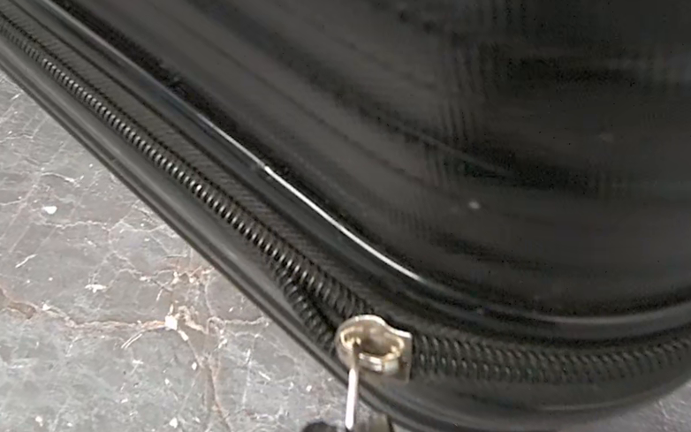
**Could you estimate how far the spot at 47,353 is from the camera?**
About 22.2 cm.

**What's the range from the camera to the spot at 51,319?**
About 22.7 cm.

**Is the distance from the camera to the spot at 261,405 greater than the distance to the spot at 31,152? Write 1 for yes and 0 for no.**
0

**does the spot at 655,413 exceed 50 cm in distance from the camera
Write 1 for yes and 0 for no.**
0

**how far away is the spot at 2,293 from the camera in this shot**
About 23.2 cm.

**Camera-to-spot at 29,306 range?**
About 23.0 cm.

